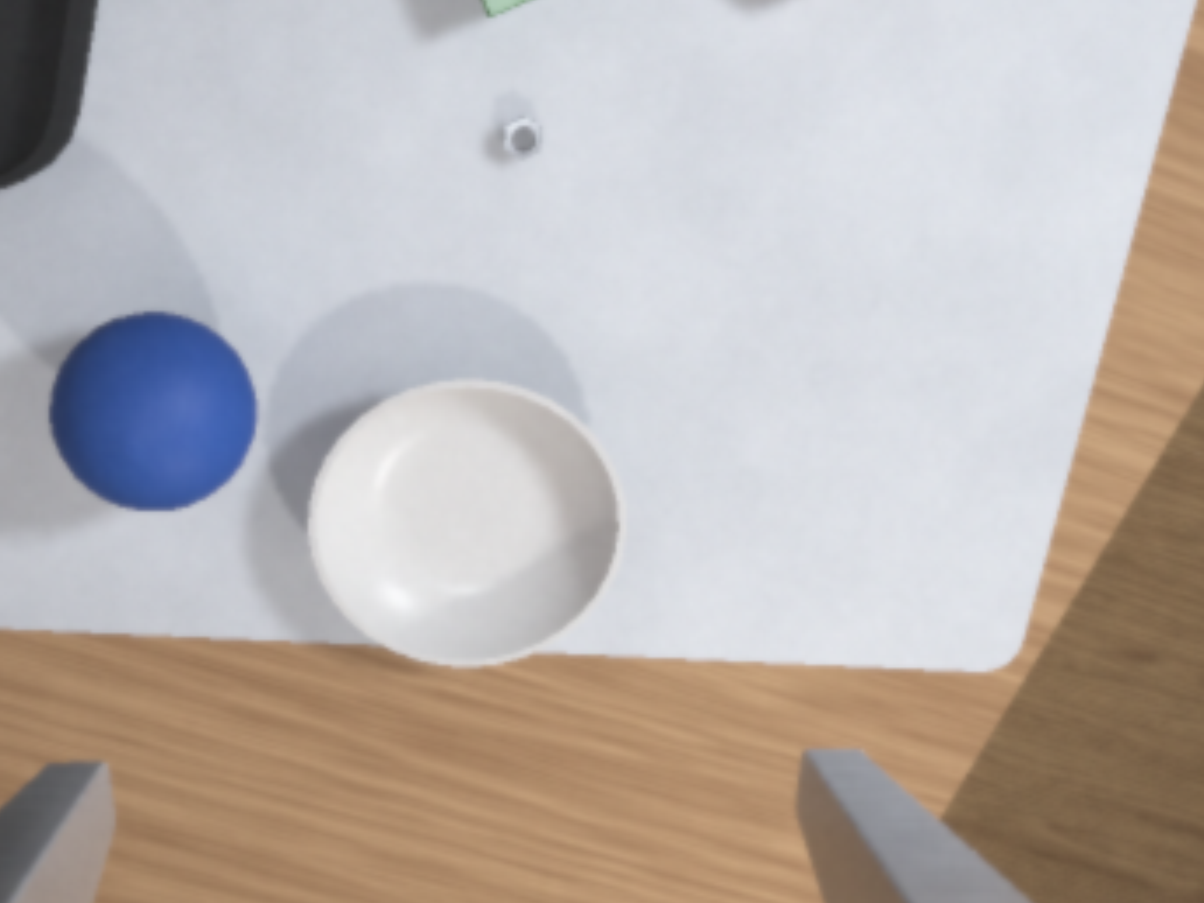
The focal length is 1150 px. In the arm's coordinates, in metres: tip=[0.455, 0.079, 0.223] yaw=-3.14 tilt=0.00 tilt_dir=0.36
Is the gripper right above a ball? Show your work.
Ball: at (152, 411)
Spot straight below the gripper: (453, 244)
Error right in the image: about -0.096 m
Error up in the image: about -0.039 m
Image right, in the arm's axes = (cos(yaw), sin(yaw)) = (cos(-3.14), sin(-3.14)) = (-1.000, -0.002)
Image up, in the arm's axes = (-sin(yaw), cos(yaw)) = (0.002, -1.000)
Move = error right * image right + error up * image up = -0.096 * (-1.000, -0.002) + (-0.039) * (0.002, -1.000) = (0.096, 0.039) m
Goal = tip + move = (0.455, 0.079) + (0.096, 0.039) = (0.551, 0.118) m
Length of the move = sqrt(0.096^2 + 0.039^2) = 0.104 m
Lined up (within 0.02 m)? 0.104 >= 0.02, so no
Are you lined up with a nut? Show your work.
Nut: at (512, 127)
Spot straight below the gripper: (453, 244)
Error right in the image: about 0.021 m
Error up in the image: about 0.042 m
Image right, in the arm's axes = (cos(yaw), sin(yaw)) = (cos(-3.14), sin(-3.14)) = (-1.000, -0.002)
Image up, in the arm's axes = (-sin(yaw), cos(yaw)) = (0.002, -1.000)
Move = error right * image right + error up * image up = 0.021 * (-1.000, -0.002) + 0.042 * (0.002, -1.000) = (-0.021, -0.042) m
Goal = tip + move = (0.455, 0.079) + (-0.021, -0.042) = (0.434, 0.037) m
Length of the move = sqrt((-0.021)^2 + (-0.042)^2) = 0.047 m
Lined up (within 0.02 m)? 0.047 >= 0.02, so no
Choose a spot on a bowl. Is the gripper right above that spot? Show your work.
Bowl: at (467, 523)
Spot straight below the gripper: (453, 244)
Error right in the image: about 0.005 m
Error up in the image: about -0.111 m
Image right, in the arm's axes = (cos(yaw), sin(yaw)) = (cos(-3.14), sin(-3.14)) = (-1.000, -0.002)
Image up, in the arm's axes = (-sin(yaw), cos(yaw)) = (0.002, -1.000)
Move = error right * image right + error up * image up = 0.005 * (-1.000, -0.002) + (-0.111) * (0.002, -1.000) = (-0.005, 0.111) m
Goal = tip + move = (0.455, 0.079) + (-0.005, 0.111) = (0.450, 0.190) m
Length of the move = sqrt((-0.005)^2 + 0.111^2) = 0.111 m
Lined up (within 0.02 m)? 0.111 >= 0.02, so no
